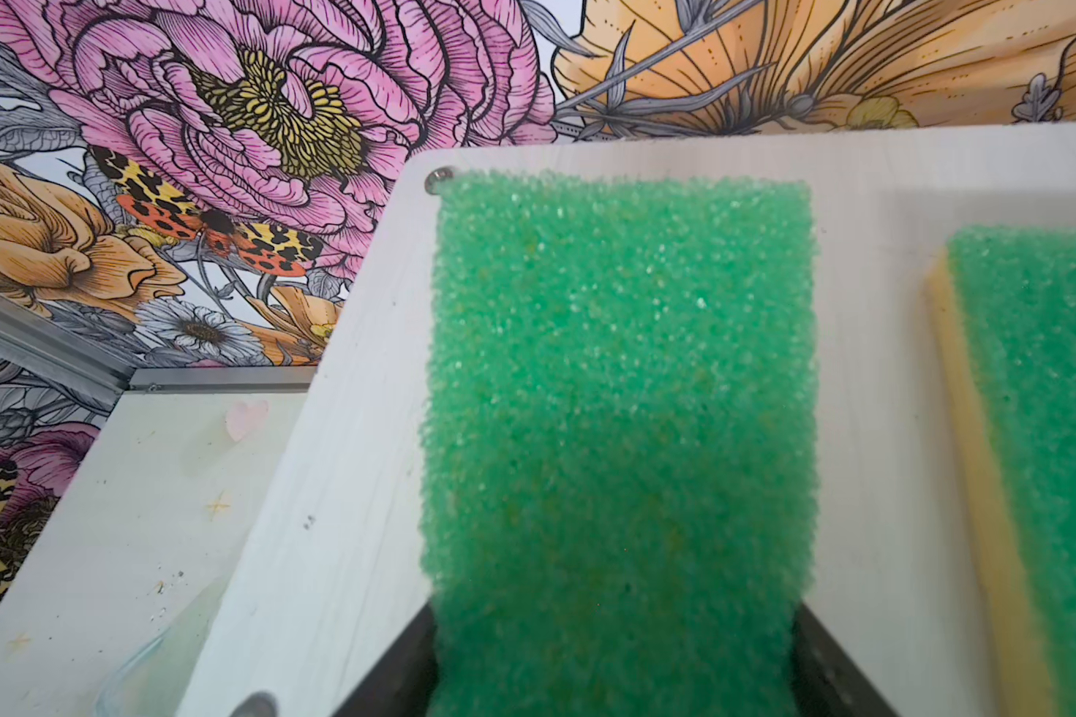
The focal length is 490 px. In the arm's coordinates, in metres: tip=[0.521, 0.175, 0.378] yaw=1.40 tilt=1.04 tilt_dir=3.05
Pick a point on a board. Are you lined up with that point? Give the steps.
Board: pixel (872, 323)
Where the gripper would land if lowered vertically: (618, 621)
Gap right in the image ≈ 0.074 m
Gap up in the image ≈ 0.067 m
Image right, in the arm's axes = (cos(yaw), sin(yaw)) = (cos(1.40), sin(1.40)) = (0.170, 0.985)
Image up, in the arm's axes = (-sin(yaw), cos(yaw)) = (-0.985, 0.170)
Move = gap right × image right + gap up × image up = 0.074 × (0.170, 0.985) + 0.067 × (-0.985, 0.170) = (-0.053, 0.084) m
New position = tip + move = (0.521, 0.175) + (-0.053, 0.084) = (0.468, 0.259) m
Distance to move = √((-0.053)² + 0.084²) = 0.099 m
Lined up (within 0.02 m)? 0.099 ≥ 0.02, so no
